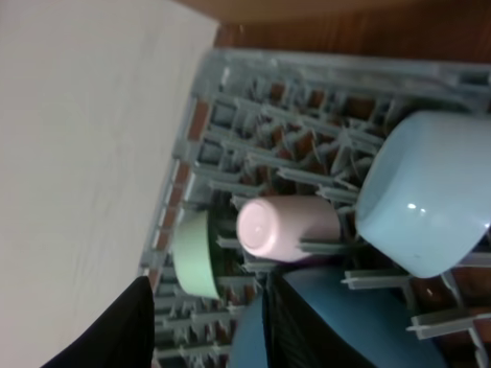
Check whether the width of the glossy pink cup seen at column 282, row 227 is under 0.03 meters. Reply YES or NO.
NO
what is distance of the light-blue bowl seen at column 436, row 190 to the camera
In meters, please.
About 0.209 meters
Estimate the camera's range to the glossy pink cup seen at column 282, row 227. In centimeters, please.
About 31.2 centimeters
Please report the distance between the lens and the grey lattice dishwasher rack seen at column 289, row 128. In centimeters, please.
About 43.4 centimeters
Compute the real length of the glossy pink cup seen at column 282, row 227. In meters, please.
About 0.103 meters
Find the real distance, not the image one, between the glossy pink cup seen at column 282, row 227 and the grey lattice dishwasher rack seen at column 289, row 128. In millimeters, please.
About 169 millimeters
